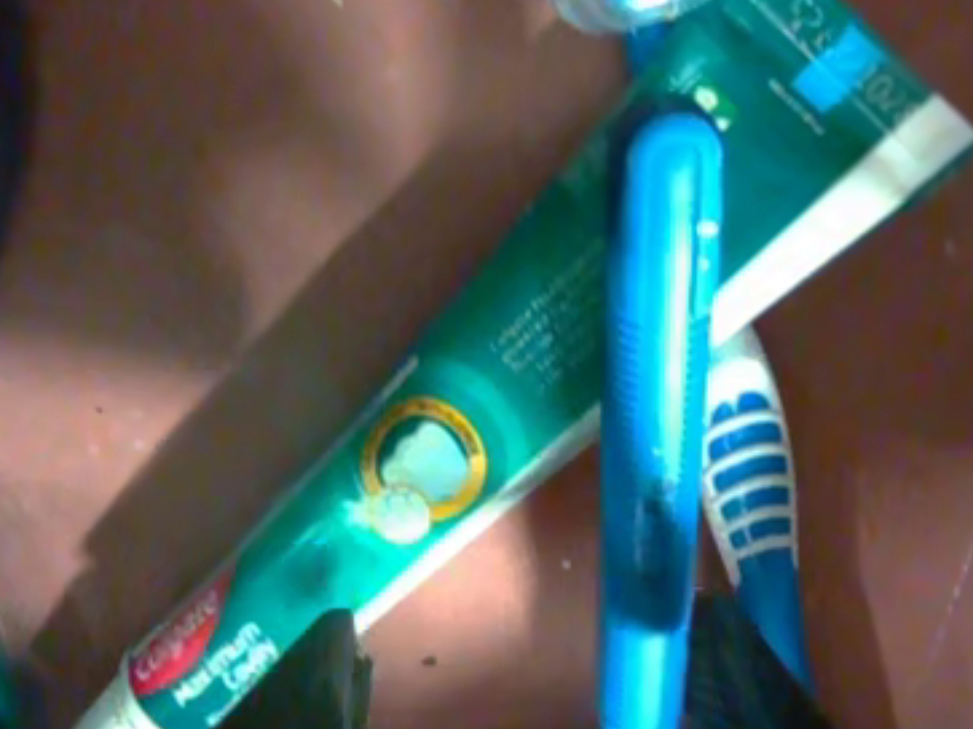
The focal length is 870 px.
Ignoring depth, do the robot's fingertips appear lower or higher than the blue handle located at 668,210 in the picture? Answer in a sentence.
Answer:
The robot's fingertips are lower in the picture.
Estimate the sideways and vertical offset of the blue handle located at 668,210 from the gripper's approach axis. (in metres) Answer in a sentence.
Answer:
The sideways and vertical offset from the gripper's axis to the blue handle located at 668,210 is 0.018 m to the right and 0.046 m up.
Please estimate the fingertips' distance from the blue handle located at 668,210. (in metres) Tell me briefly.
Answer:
Around 0.051 m to the blue handle located at 668,210.
